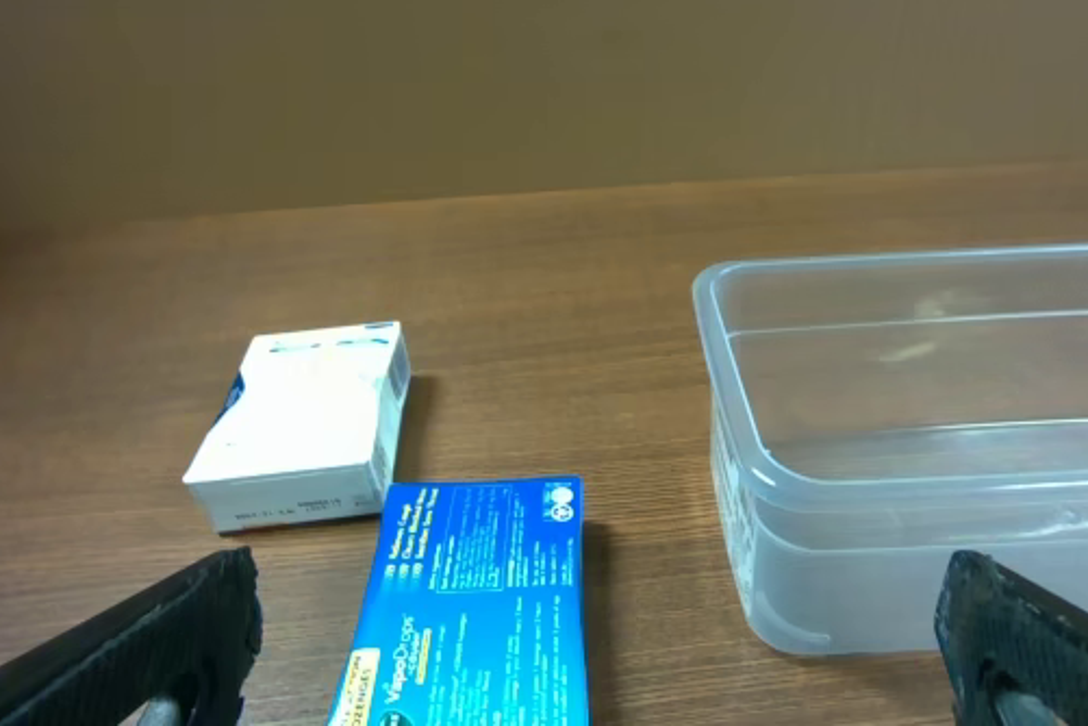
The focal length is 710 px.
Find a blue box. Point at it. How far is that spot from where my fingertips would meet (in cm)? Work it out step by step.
Where the fingertips would meet: pixel (598, 586), depth ~ 9.5 cm
Blue box: pixel (467, 657), depth ~ 22.9 cm
Forward = object depth - fingertip depth = 22.9 - 9.5 = 13.4 cm
Right of the fingertips ~ -4.4 cm
Down from the fingertips ~ 7.1 cm
Total distance = sqrt(forward**2 + right**2 + down**2) = sqrt(13.4**2 + (-4.4)**2 + 7.1**2) = 15.8 cm
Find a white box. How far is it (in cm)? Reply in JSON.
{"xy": [294, 455], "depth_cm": 30.1}
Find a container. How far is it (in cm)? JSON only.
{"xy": [1019, 403], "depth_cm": 34.6}
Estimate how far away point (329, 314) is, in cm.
47.1
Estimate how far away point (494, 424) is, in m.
0.371
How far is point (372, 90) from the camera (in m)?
0.569
